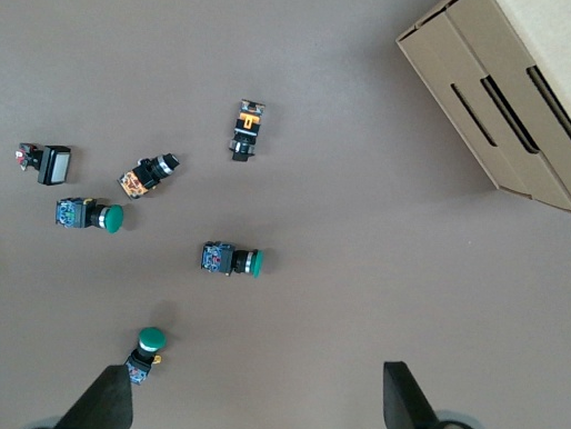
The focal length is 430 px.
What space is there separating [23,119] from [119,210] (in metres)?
0.172

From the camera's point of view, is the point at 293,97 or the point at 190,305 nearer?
the point at 293,97

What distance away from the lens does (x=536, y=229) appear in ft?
1.942

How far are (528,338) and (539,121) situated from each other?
39.9 centimetres

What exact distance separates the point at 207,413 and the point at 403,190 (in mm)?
446

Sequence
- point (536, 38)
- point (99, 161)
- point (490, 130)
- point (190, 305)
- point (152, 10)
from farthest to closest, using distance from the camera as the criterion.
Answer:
point (190, 305), point (99, 161), point (152, 10), point (490, 130), point (536, 38)

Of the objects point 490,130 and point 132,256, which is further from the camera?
point 132,256

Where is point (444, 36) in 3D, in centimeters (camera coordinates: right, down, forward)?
(15.2, -17.0, 40.8)

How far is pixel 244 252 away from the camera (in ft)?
1.908

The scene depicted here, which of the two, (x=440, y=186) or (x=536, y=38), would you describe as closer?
(x=536, y=38)

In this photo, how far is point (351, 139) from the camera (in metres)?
0.567

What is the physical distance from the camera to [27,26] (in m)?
0.538

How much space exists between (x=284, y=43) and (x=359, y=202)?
22.8 cm

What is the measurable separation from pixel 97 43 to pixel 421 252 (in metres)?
0.510

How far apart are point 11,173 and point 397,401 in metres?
0.613

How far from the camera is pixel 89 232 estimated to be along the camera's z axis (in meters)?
0.594

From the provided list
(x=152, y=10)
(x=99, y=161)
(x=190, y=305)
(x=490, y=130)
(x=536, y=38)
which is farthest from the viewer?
(x=190, y=305)

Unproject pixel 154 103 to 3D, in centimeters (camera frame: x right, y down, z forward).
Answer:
(-16.9, -14.4, 55.7)

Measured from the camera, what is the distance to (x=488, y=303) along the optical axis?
2.021 ft

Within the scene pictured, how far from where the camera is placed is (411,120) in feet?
1.841

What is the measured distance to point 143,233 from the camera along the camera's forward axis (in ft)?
1.950

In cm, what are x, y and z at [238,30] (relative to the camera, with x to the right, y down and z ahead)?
(-5.9, -23.1, 53.8)

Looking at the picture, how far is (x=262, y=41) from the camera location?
54.1cm
